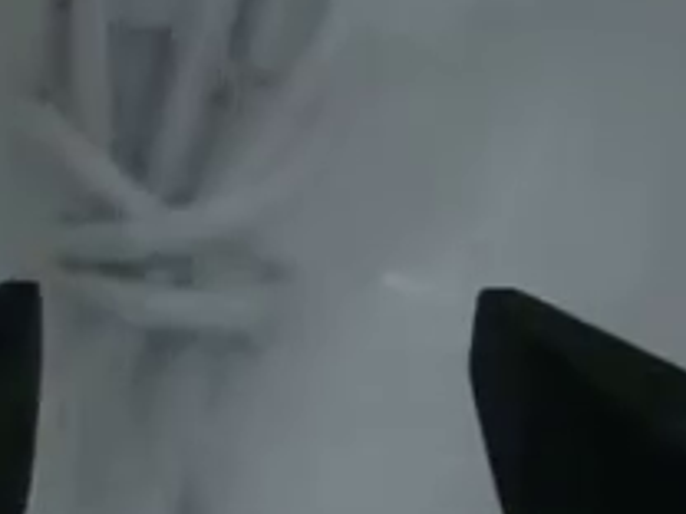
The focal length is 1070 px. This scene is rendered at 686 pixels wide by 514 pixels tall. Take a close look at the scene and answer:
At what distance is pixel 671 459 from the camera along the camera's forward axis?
79 millimetres

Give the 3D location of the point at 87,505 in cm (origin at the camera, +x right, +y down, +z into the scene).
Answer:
(-3.5, 3.4, 14.6)

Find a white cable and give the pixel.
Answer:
(173, 54)

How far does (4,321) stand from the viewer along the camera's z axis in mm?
92

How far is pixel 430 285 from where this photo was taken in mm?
149

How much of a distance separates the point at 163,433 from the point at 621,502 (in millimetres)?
75

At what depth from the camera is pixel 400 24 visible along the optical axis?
13.7 centimetres

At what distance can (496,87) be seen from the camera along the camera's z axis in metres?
0.143

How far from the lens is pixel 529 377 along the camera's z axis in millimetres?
98

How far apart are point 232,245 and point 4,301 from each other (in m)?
0.045

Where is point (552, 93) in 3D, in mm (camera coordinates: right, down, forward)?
(27, -22, 145)

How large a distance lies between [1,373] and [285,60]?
0.204ft

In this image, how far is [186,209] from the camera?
0.437 feet

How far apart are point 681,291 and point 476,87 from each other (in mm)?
41

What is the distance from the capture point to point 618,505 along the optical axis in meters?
0.085
